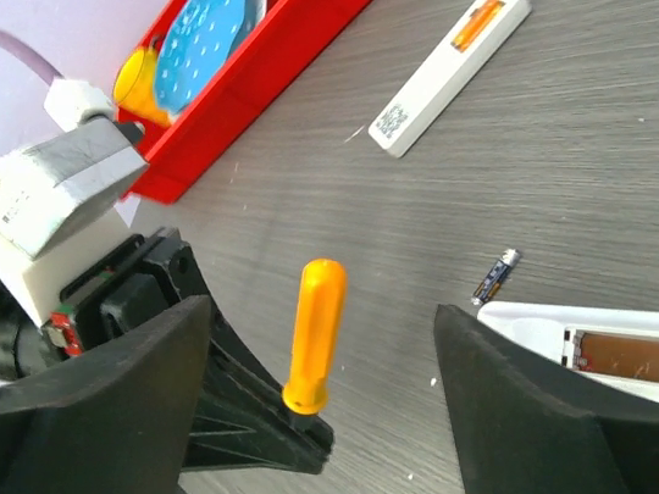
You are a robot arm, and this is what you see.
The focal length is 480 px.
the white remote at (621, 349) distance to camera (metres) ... 0.236
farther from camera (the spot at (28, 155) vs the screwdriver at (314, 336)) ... screwdriver at (314, 336)
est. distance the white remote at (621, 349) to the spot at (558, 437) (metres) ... 0.202
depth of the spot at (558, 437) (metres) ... 0.069
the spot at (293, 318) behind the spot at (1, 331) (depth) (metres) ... 0.214
